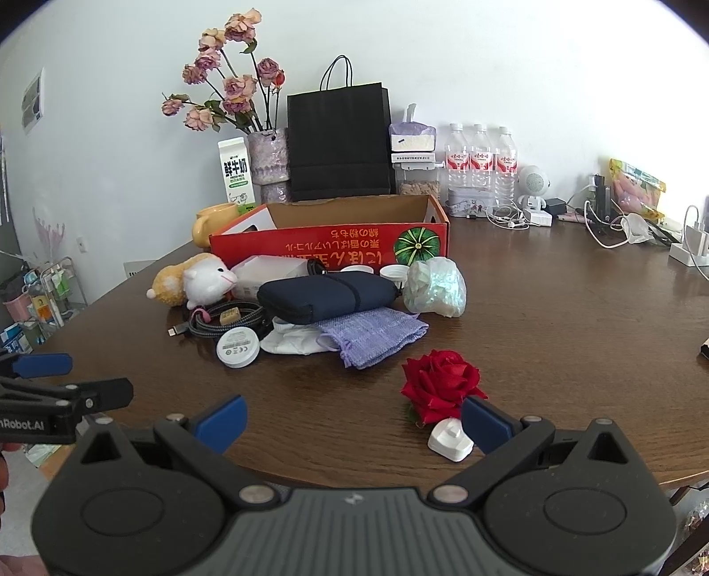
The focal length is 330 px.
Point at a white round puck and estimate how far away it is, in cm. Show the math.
Location: (238, 347)
Edge pixels: (223, 363), (254, 331)
Size in the image = sqrt((254 - 223)^2 + (363 - 331)^2) = 45 px
Real size: about 4.0 cm
Depth = focal length * real size / size in the image = 330 * 4.0 / 45 = 29.3 cm
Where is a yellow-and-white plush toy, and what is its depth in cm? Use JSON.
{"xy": [195, 279], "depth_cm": 33.0}
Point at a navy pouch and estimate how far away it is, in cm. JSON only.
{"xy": [328, 295], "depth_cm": 28.3}
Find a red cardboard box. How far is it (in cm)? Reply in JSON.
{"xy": [328, 242], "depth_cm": 40.9}
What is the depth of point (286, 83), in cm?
73.6
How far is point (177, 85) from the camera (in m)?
0.782
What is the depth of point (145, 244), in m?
1.150
